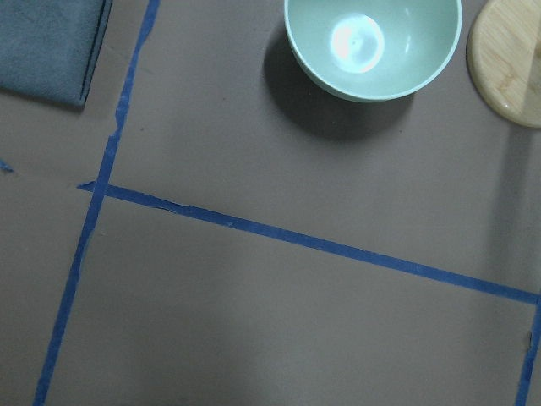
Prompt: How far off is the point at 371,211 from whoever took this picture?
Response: around 341 mm

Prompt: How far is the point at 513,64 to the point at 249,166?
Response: around 249 mm

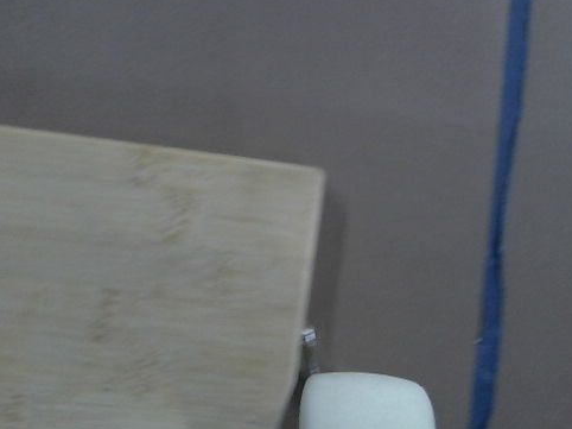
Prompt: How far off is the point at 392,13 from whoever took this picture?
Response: around 233 mm

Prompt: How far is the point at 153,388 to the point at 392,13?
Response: around 178 mm

